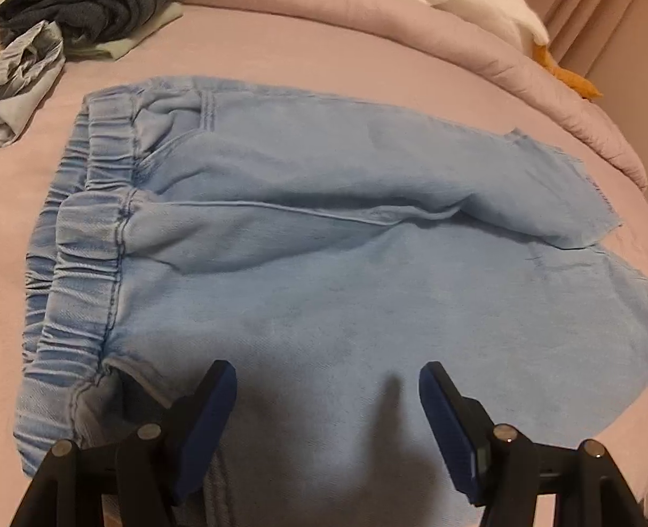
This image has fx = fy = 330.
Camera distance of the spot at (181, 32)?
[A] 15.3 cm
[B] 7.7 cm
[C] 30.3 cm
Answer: C
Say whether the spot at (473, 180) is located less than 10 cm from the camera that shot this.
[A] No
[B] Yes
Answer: A
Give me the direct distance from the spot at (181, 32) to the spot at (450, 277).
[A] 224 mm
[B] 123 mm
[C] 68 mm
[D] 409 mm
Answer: D
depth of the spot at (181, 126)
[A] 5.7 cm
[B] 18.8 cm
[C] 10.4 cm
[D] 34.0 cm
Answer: B
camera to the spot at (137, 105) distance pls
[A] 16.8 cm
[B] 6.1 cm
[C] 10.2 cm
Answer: A
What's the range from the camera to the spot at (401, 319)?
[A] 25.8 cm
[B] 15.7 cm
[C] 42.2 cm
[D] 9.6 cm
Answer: B
